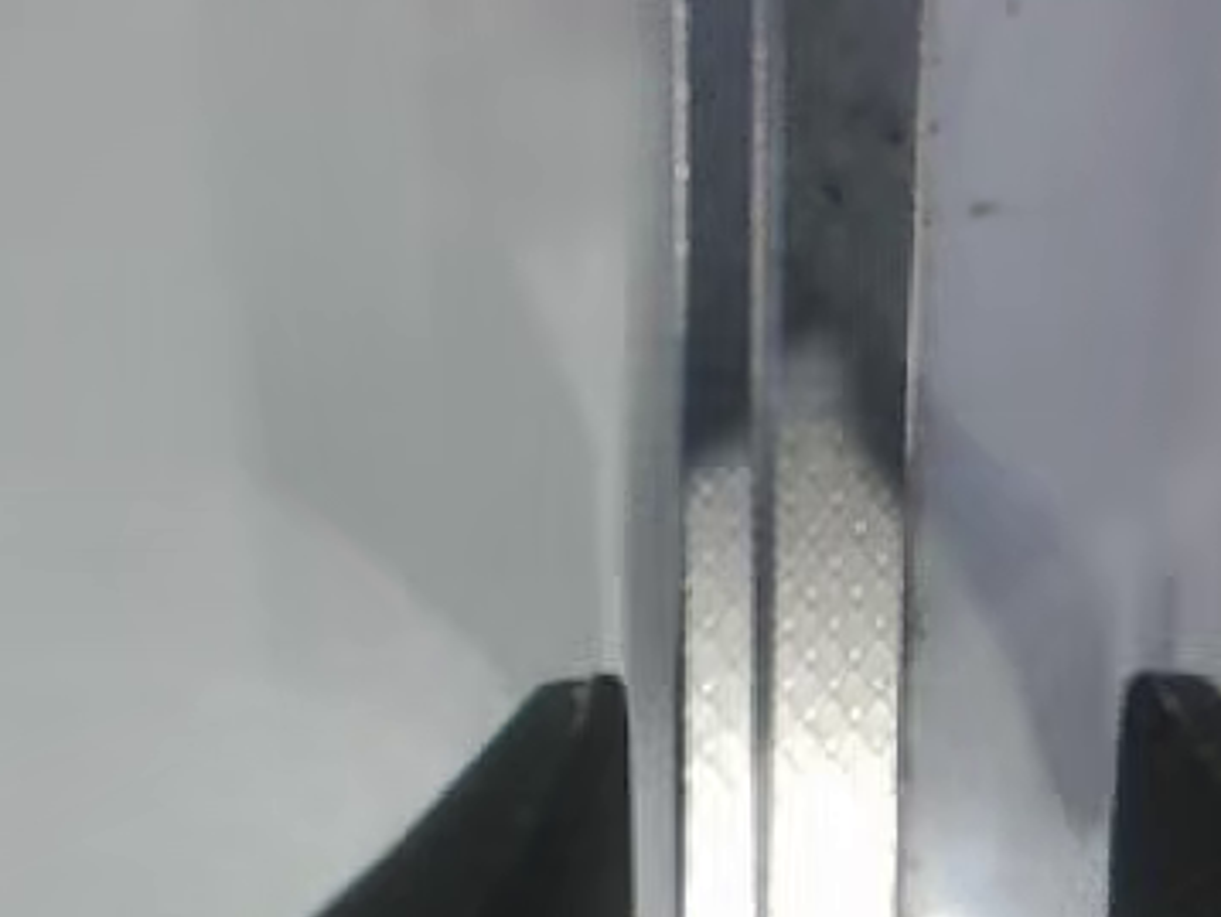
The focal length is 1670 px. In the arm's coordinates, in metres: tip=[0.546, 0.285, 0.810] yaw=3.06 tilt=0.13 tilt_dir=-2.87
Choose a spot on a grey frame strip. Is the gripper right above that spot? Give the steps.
Grey frame strip: pixel (792, 720)
Where the gripper would land: (866, 761)
Gap right in the picture ≈ -0.005 m
Gap up in the picture ≈ 0.004 m
Picture right, in the arm's axes = (cos(yaw), sin(yaw)) = (cos(3.06), sin(3.06)) = (-0.997, 0.082)
Picture up, in the arm's axes = (-sin(yaw), cos(yaw)) = (-0.082, -0.997)
Move = gap right · picture right + gap up · picture up = -0.005 · (-0.997, 0.082) + 0.004 · (-0.082, -0.997) = (0.005, -0.004) m
Goal = tip + move = (0.546, 0.285) + (0.005, -0.004) = (0.551, 0.281) m
Distance to move = √(0.005² + (-0.004)²) = 0.006 m
Lined up (within 0.02 m)? 0.006 < 0.02, so yes
